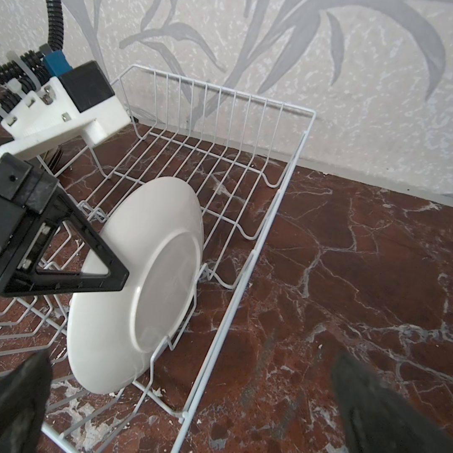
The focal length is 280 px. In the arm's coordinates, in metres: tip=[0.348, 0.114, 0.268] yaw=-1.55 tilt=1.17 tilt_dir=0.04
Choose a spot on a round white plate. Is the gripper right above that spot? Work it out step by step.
Round white plate: pixel (118, 328)
Going straight down, the gripper lands at: (196, 430)
Error right in the picture ≈ -0.059 m
Error up in the picture ≈ 0.053 m
Picture right, in the arm's axes = (cos(yaw), sin(yaw)) = (cos(-1.55), sin(-1.55)) = (0.021, -1.000)
Picture up, in the arm's axes = (-sin(yaw), cos(yaw)) = (1.000, 0.021)
Move = error right × picture right + error up × picture up = -0.059 × (0.021, -1.000) + 0.053 × (1.000, 0.021) = (0.052, 0.060) m
Target = tip + move = (0.348, 0.114) + (0.052, 0.060) = (0.400, 0.174) m
Distance to move = √(0.052² + 0.060²) = 0.079 m
Lined up (within 0.02 m)? 0.079 ≥ 0.02, so no
